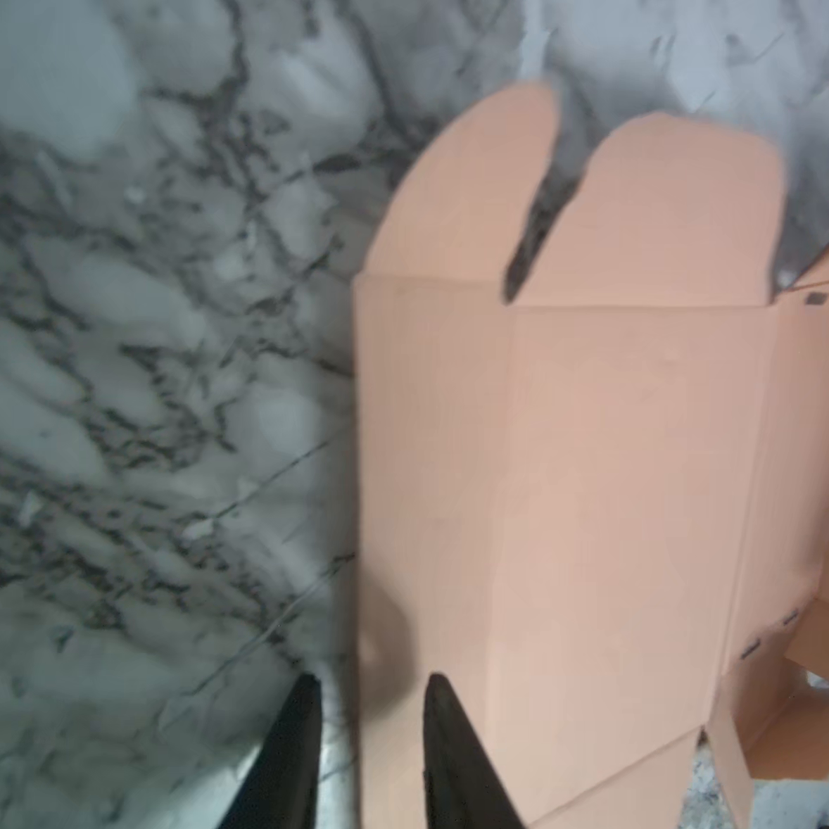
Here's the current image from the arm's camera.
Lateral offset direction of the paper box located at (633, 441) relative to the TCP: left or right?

right

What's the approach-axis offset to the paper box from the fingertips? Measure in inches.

2.0

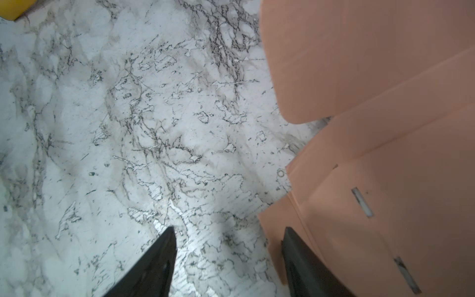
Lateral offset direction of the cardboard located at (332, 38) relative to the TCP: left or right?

right

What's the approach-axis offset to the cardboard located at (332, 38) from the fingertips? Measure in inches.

0.9

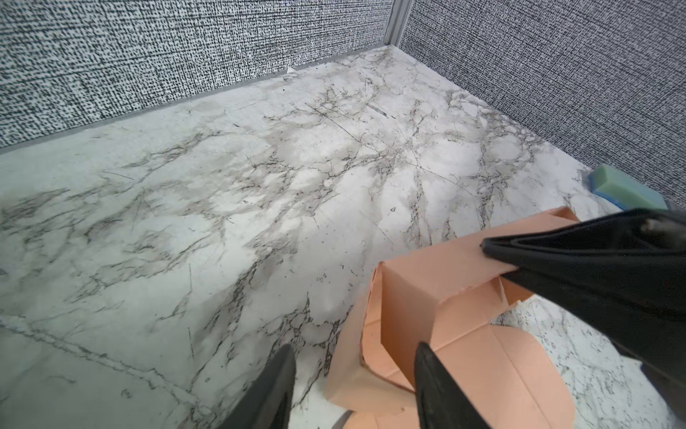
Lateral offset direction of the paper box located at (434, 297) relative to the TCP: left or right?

right

